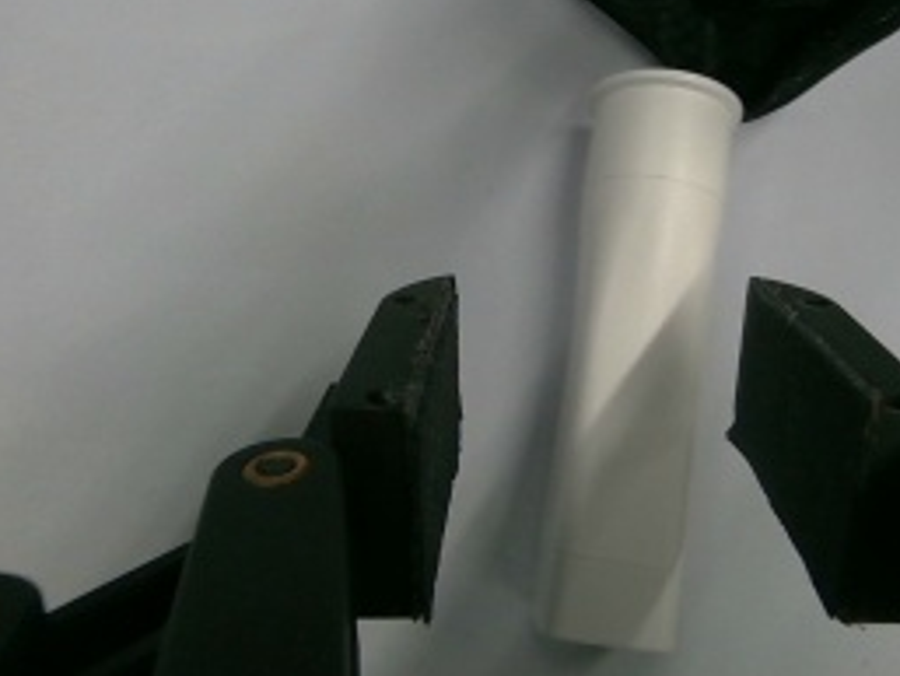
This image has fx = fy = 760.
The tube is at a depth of 11.9 centimetres.
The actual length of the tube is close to 9.2 centimetres.
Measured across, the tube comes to 2.1 centimetres.
